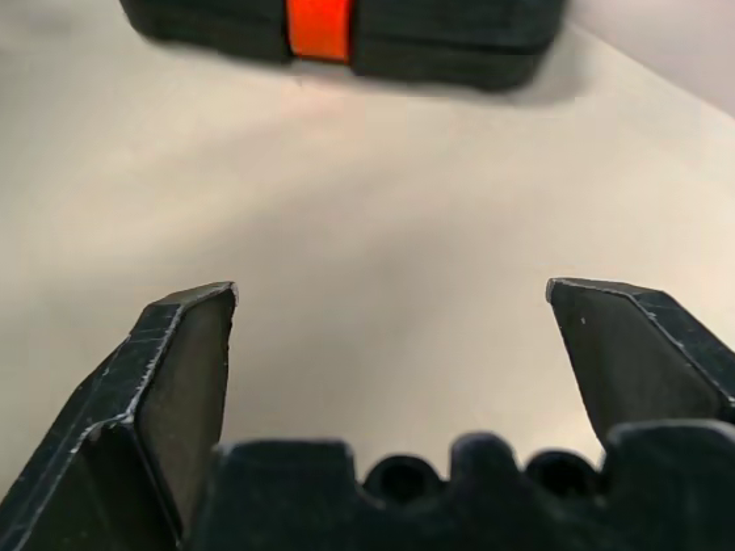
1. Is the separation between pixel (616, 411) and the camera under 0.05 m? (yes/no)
no
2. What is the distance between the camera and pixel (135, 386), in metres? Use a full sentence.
Pixel (135, 386) lies at roughly 0.061 m from the camera.
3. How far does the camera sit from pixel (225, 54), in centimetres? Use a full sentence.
From the viewpoint of this photo, pixel (225, 54) is 28.6 cm away.
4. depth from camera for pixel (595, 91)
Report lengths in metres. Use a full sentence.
Looking through the camera, pixel (595, 91) is about 0.284 m away.
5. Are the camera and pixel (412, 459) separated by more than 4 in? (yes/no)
no
